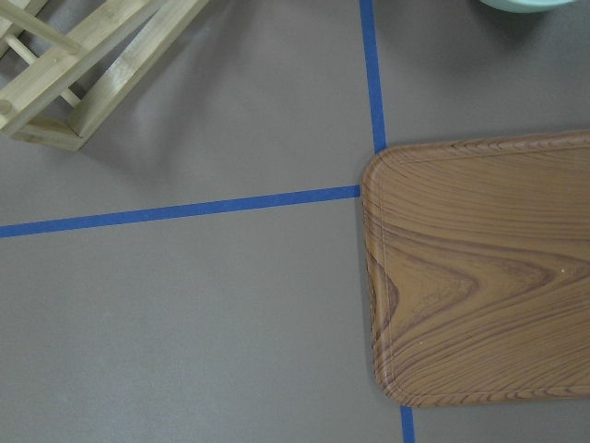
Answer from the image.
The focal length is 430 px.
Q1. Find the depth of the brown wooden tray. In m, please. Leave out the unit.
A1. 0.341

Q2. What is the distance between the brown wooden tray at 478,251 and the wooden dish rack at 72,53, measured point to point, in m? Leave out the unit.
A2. 0.324

